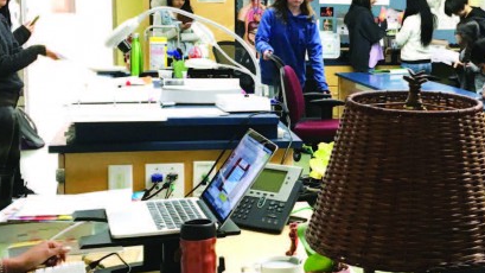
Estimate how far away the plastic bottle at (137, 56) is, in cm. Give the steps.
Opposite edges: (134, 37), (136, 75)
Real span across the view: about 25.6 cm
Span in pixels = sqrt((136 - 134)^2 + (75 - 37)^2) = 38 px
Focal length: about 900 px
Distance = focal length * real span / span in pixels = 900 * 25.6 / 38 = 606.3 cm
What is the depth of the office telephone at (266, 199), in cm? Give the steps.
Opposite edges: (294, 165), (252, 230)
Real span across the view: about 22.7 cm
Span in pixels = sqrt((294 - 252)^2 + (230 - 165)^2) = 77 px
Distance = focal length * real span / span in pixels = 900 * 22.7 / 77 = 265.3 cm
